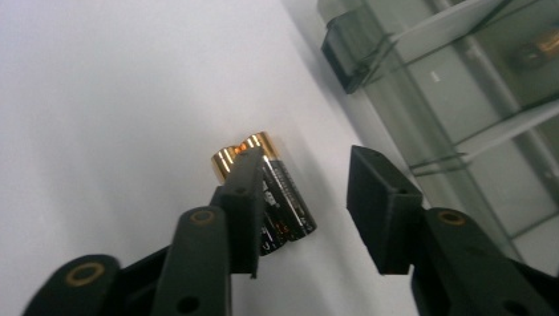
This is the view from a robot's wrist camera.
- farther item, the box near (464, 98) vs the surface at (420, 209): The box near (464, 98).
